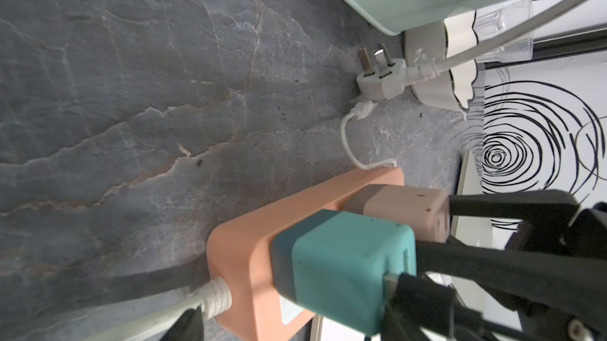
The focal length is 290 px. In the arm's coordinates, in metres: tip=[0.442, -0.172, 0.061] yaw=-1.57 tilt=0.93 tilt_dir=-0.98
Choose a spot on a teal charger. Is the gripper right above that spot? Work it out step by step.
Teal charger: pixel (334, 255)
Going straight down, the gripper lands at: (237, 293)
Error right in the image ≈ 0.013 m
Error up in the image ≈ 0.019 m
Image right, in the arm's axes = (cos(yaw), sin(yaw)) = (cos(-1.57), sin(-1.57)) = (0.001, -1.000)
Image up, in the arm's axes = (-sin(yaw), cos(yaw)) = (1.000, 0.001)
Move = error right * image right + error up * image up = 0.013 * (0.001, -1.000) + 0.019 * (1.000, 0.001) = (0.019, -0.013) m
New position = tip + move = (0.442, -0.172) + (0.019, -0.013) = (0.461, -0.185) m
Length of the move = sqrt(0.019^2 + (-0.013)^2) = 0.023 m
Lined up (within 0.02 m)? 0.023 >= 0.02, so no
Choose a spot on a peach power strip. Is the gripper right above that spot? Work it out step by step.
Peach power strip: pixel (263, 319)
Going straight down, the gripper lands at: (237, 293)
Error right in the image ≈ 0.008 m
Error up in the image ≈ -0.010 m
Image right, in the arm's axes = (cos(yaw), sin(yaw)) = (cos(-1.57), sin(-1.57)) = (0.001, -1.000)
Image up, in the arm's axes = (-sin(yaw), cos(yaw)) = (1.000, 0.001)
Move = error right * image right + error up * image up = 0.008 * (0.001, -1.000) + (-0.010) * (1.000, 0.001) = (-0.010, -0.008) m
New position = tip + move = (0.442, -0.172) + (-0.010, -0.008) = (0.432, -0.180) m
Length of the move = sqrt((-0.010)^2 + (-0.008)^2) = 0.013 m
Lined up (within 0.02 m)? 0.013 < 0.02, so yes
